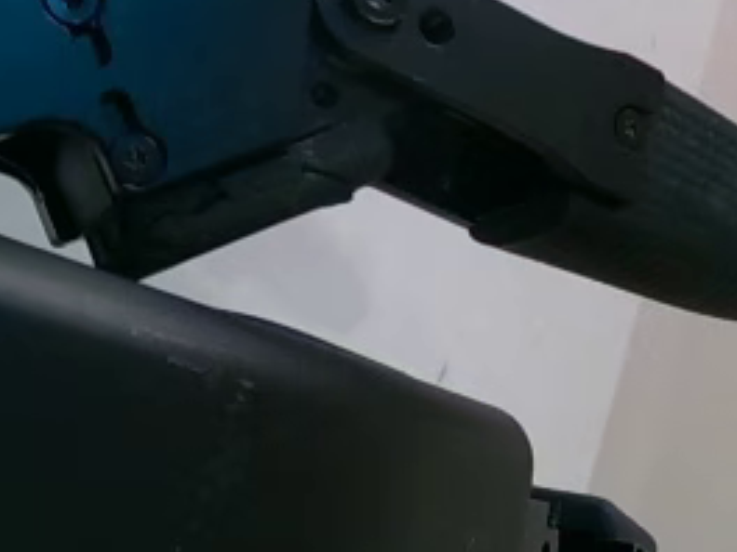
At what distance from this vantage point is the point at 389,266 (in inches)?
15.77

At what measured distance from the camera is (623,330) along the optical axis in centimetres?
62.0

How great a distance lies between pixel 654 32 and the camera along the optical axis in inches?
23.27

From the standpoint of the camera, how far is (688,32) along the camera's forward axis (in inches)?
25.25

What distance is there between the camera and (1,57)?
75 millimetres

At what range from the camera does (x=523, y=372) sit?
1.674ft

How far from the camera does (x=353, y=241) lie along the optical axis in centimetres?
37.8

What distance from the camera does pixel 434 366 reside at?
437 millimetres
